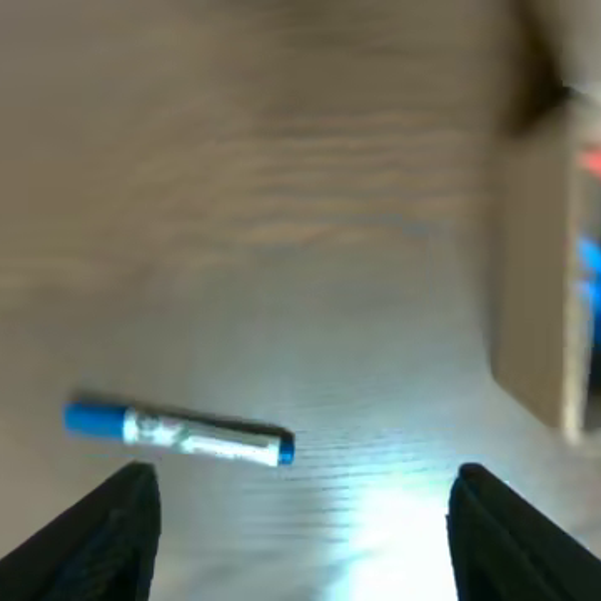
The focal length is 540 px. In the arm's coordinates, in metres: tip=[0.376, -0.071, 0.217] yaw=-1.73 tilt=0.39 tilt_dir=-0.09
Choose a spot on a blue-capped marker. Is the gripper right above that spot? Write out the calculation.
Blue-capped marker: pixel (119, 423)
Where the gripper would land: (307, 333)
Offset right in the picture ≈ -0.111 m
Offset up in the picture ≈ -0.054 m
Picture right, in the arm's axes = (cos(yaw), sin(yaw)) = (cos(-1.73), sin(-1.73)) = (-0.159, -0.987)
Picture up, in the arm's axes = (-sin(yaw), cos(yaw)) = (0.987, -0.159)
Move = offset right × picture right + offset up × picture up = -0.111 × (-0.159, -0.987) + (-0.054) × (0.987, -0.159) = (-0.036, 0.118) m
Goal = tip + move = (0.376, -0.071) + (-0.036, 0.118) = (0.340, 0.047) m
Distance to move = √((-0.036)² + 0.118²) = 0.123 m
Lined up (within 0.02 m)? 0.123 ≥ 0.02, so no
